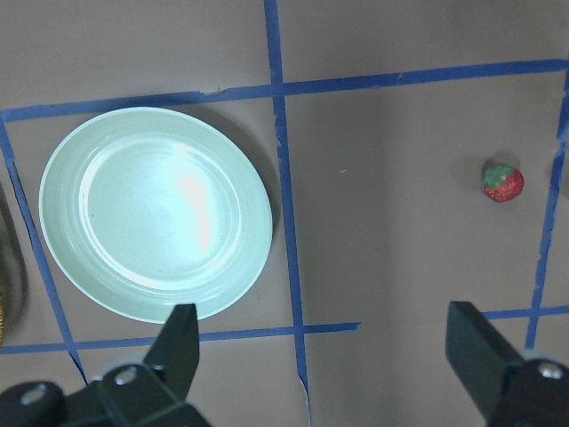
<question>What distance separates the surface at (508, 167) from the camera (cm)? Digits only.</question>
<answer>34.3</answer>
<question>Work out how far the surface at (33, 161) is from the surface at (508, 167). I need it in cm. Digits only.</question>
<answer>40.4</answer>
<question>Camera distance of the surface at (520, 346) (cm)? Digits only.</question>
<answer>43.2</answer>
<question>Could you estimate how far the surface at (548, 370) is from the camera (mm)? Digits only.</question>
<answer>98</answer>
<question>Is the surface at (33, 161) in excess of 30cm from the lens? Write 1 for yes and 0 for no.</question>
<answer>1</answer>
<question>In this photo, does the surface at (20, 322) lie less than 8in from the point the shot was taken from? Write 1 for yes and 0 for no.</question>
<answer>0</answer>
